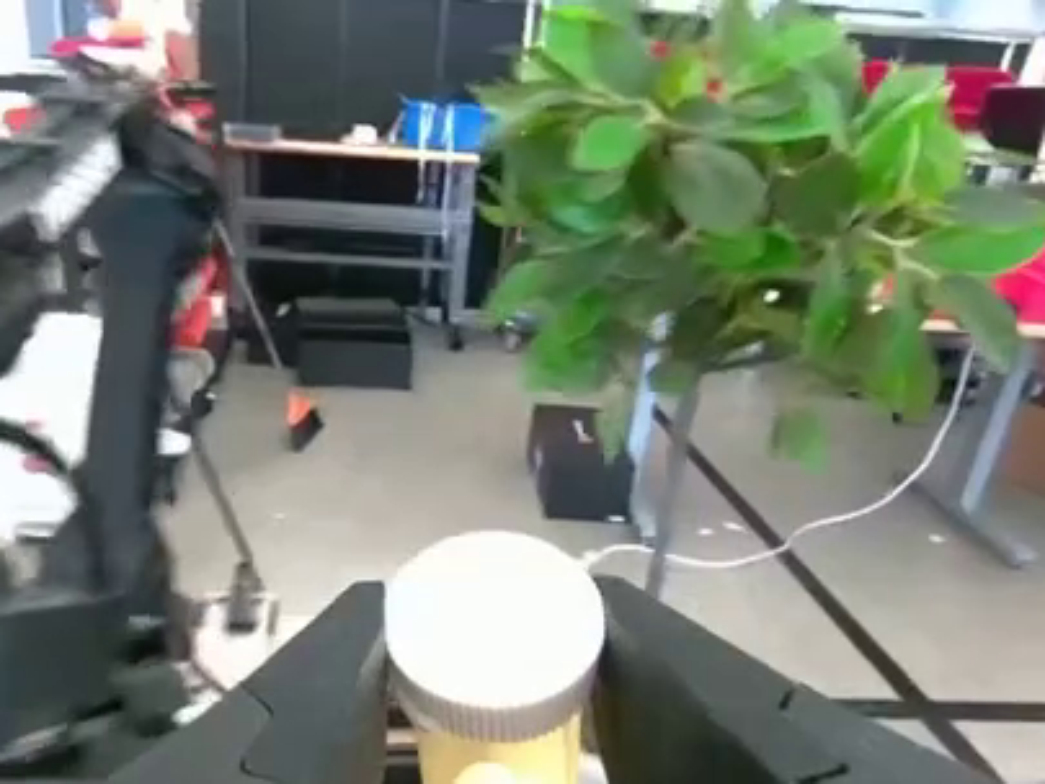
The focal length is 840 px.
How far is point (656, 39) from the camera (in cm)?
30.1
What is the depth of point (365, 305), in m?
4.094
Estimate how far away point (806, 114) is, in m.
0.273
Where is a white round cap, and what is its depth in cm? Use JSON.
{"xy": [491, 597], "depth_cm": 9.9}
